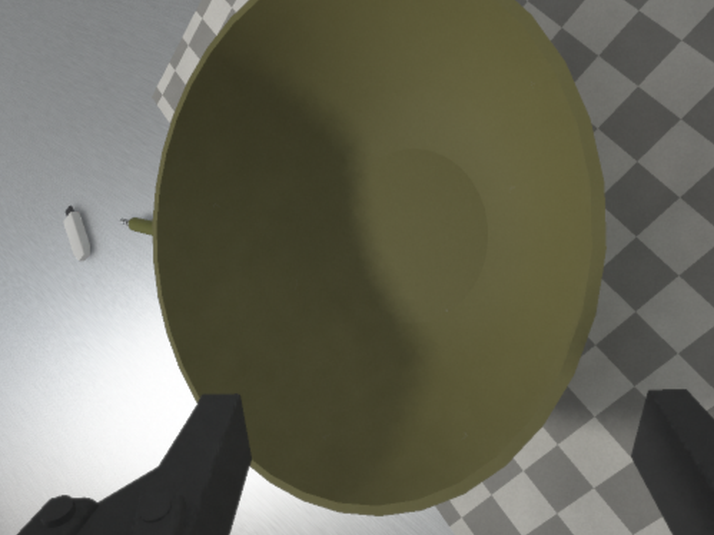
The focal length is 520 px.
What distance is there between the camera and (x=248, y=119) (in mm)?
217

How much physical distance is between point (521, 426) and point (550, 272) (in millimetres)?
52

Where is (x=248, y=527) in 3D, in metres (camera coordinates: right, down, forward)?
(-0.056, 0.134, 0.279)

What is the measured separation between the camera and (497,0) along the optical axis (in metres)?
0.128

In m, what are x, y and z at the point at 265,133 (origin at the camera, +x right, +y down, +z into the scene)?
(-0.039, -0.057, 0.222)

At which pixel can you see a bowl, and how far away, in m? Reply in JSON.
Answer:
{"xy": [381, 228], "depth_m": 0.219}

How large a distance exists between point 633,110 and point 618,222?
1.43 inches

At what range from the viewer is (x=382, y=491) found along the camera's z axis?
0.161 m

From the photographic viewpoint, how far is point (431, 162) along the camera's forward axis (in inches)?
8.02

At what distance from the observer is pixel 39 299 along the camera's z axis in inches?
16.14

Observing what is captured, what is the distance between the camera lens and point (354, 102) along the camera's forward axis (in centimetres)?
21.1

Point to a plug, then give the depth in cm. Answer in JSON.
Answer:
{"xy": [139, 225], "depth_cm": 31.5}

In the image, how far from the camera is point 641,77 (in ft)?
0.532

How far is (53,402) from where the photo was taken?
400 mm

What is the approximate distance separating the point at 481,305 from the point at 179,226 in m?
0.127
